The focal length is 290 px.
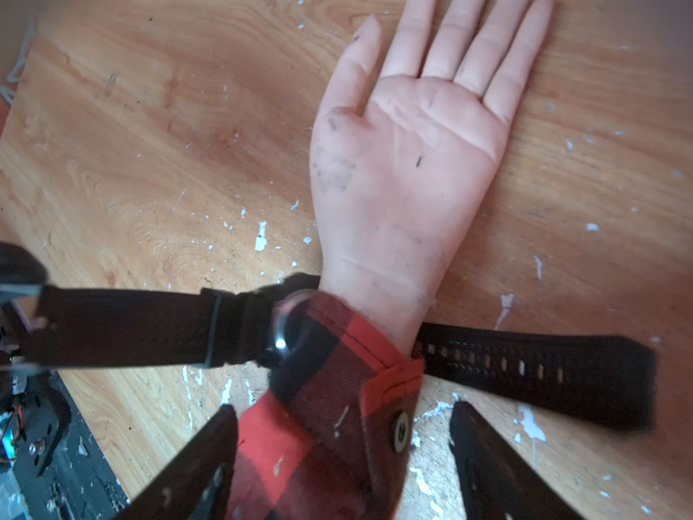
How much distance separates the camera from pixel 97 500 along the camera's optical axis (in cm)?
25.5

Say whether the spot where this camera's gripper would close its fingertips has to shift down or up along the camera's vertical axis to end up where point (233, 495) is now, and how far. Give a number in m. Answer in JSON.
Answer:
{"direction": "down", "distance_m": 0.022}

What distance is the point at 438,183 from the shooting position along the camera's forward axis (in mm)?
129

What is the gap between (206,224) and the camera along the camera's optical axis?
8.92 inches

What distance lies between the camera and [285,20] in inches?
8.26

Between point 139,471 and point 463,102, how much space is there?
0.332 meters

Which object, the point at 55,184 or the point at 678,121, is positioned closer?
the point at 678,121

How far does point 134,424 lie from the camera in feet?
0.796

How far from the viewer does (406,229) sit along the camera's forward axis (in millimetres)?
126

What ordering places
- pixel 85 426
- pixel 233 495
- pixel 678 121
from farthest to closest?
pixel 85 426, pixel 678 121, pixel 233 495

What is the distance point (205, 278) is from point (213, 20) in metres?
0.204

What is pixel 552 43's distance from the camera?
14.0 centimetres

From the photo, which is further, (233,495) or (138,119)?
(138,119)

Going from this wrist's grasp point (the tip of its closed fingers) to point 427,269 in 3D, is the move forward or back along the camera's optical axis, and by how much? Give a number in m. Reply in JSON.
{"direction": "forward", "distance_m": 0.029}

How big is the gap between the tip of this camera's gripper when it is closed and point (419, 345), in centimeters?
6.1

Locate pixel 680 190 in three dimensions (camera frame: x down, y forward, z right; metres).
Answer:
(-0.026, 0.118, 0.136)

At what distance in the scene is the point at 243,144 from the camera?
0.713 ft

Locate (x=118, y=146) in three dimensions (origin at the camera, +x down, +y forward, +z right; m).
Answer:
(-0.105, 0.285, -0.227)

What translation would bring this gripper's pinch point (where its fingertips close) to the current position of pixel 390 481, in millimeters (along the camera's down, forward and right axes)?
(22, 4, 15)

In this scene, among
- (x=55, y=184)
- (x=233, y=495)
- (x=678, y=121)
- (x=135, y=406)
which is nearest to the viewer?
(x=233, y=495)

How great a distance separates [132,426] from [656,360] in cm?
34.0

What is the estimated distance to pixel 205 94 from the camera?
0.239 metres

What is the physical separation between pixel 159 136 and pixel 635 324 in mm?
345

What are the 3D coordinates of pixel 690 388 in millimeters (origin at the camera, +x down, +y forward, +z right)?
(46, 113, 132)

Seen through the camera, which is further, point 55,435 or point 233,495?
point 55,435

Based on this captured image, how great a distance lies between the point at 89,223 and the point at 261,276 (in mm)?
231

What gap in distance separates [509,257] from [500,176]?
0.125 ft
